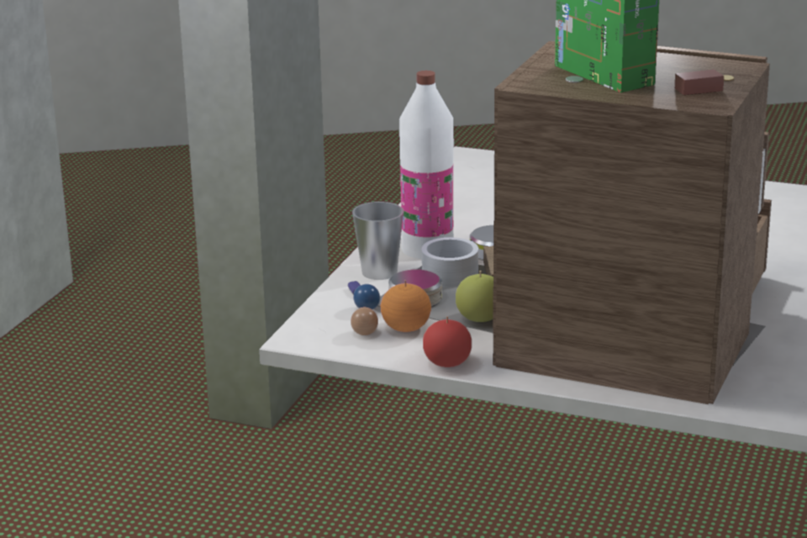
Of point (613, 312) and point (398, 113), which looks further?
point (398, 113)

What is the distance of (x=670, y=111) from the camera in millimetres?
2174

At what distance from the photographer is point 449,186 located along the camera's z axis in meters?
2.756

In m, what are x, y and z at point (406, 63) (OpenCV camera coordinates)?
(0.010, -0.717, 5.806)

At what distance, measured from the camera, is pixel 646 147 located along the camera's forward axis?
220.7 centimetres

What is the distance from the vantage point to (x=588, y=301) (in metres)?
2.332

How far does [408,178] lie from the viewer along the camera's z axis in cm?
274.2

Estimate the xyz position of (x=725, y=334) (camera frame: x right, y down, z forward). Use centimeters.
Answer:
(45.0, 9.2, 233.0)

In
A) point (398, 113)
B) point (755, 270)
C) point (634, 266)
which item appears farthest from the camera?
point (398, 113)

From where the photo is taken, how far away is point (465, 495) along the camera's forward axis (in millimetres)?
3702

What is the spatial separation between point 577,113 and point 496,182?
0.542 ft

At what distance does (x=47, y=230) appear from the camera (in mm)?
4600

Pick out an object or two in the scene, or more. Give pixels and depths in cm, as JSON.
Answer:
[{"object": "cup", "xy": [378, 238], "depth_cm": 268.0}, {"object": "ball", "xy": [364, 321], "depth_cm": 251.2}]

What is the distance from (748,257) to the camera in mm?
2417

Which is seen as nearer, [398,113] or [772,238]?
[772,238]

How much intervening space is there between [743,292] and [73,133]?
371.2 centimetres

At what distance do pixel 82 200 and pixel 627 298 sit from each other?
332.8 cm

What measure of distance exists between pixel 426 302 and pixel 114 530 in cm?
136.3
